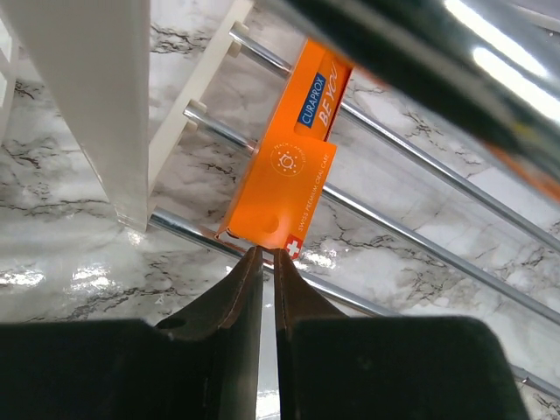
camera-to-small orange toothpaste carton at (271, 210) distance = 152 mm
